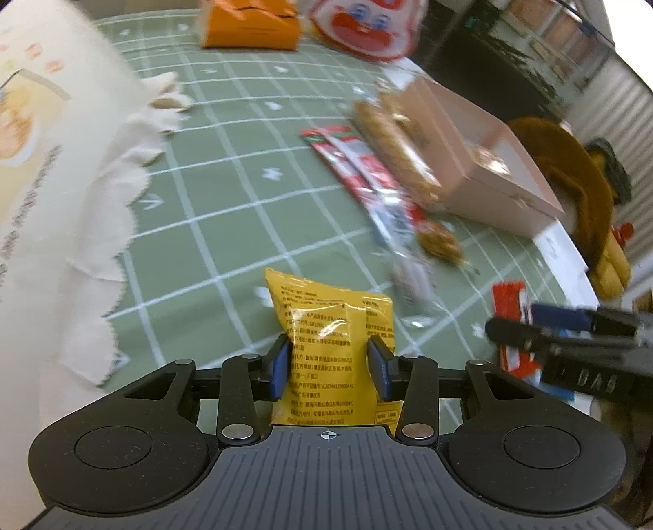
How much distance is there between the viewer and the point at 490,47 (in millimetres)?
1471

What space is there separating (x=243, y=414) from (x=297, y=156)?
0.237 m

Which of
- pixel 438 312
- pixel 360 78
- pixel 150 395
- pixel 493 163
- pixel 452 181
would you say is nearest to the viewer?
pixel 150 395

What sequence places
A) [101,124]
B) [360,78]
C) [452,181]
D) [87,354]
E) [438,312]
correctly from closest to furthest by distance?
[87,354], [101,124], [438,312], [452,181], [360,78]

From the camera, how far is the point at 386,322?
0.547 feet

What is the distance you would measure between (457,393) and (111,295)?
0.180 metres

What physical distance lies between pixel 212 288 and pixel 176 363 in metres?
0.092

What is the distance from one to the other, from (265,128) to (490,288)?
0.268 metres

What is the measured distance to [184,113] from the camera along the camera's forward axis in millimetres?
240

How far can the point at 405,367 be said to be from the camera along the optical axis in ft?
0.340

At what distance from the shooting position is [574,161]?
1.993 ft

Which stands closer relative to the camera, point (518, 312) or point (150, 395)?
point (150, 395)

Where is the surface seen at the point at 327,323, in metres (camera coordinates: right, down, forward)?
(0.000, 0.026, 0.144)

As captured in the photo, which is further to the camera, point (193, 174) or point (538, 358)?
point (193, 174)

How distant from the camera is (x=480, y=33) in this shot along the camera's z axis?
58.74 inches

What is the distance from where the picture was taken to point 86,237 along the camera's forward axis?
14.6 cm

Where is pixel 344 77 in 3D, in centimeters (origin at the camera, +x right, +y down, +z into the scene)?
(2.6, -29.1, 39.7)

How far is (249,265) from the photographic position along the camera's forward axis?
0.192m

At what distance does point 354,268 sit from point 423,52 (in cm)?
245.6

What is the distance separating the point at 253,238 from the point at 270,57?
0.322 meters

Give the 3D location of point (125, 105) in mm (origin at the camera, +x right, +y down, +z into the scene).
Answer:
(-164, -134, 183)

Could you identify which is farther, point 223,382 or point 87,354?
point 87,354

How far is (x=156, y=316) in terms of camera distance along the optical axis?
15.4 cm
